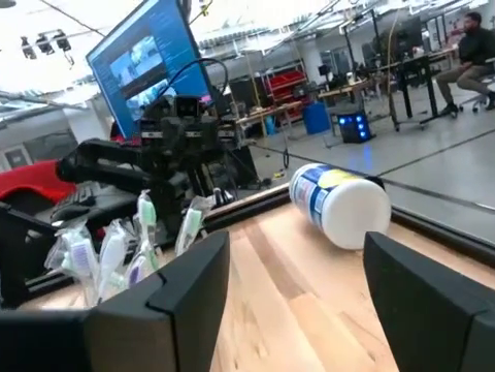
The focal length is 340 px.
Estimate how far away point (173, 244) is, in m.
0.76
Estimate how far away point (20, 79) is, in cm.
467.7
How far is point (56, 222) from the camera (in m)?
1.01
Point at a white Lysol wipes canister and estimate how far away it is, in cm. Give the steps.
Location: (343, 203)
Opposite edges: (317, 226), (363, 178)
Apparent size = √((363 − 317)² + (226 − 178)²) = 66 px
True size ≈ 9.8 cm
Depth = focal length × true size ÷ apparent size = 340 × 9.8 ÷ 66 = 50.5 cm
